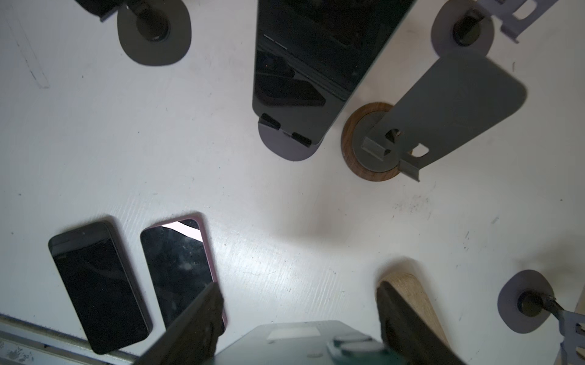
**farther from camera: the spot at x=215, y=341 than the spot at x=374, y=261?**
no

